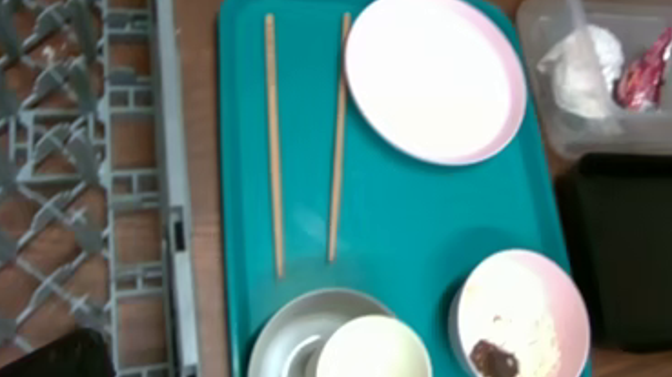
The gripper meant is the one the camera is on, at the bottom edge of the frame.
Current distance from fingertips to the chopstick at pixel (341,117)? Tell me briefly.
Roughly 17.5 inches.
To center the white cup at pixel (368,368) on the gripper's axis, what sideways and vertical motion is required? Tell me briefly.
0.7 inches left and 8.6 inches down.
How far does the hand need to go straight ahead to be even with the white cup at pixel (368,368)? Tell me briefly.
The white cup at pixel (368,368): 8.2 inches.
Figure out whether the small brown food scrap at pixel (494,361) lies left or right of the hand. Tell me briefly.
Should be right.
Would moving the gripper 23 inches in its pointing direction leave it still before the dish rack at pixel (0,186)? Write 1 for yes and 0 for no.
0
how far do I still have to push forward to be even with the pink bowl at pixel (494,279)
Answer in a sentence.
That'd be 13.4 inches.
How far ahead along the tool axis is the small brown food scrap at pixel (494,361) from the TCP? Tell me briefly.
11.2 inches along the approach axis.
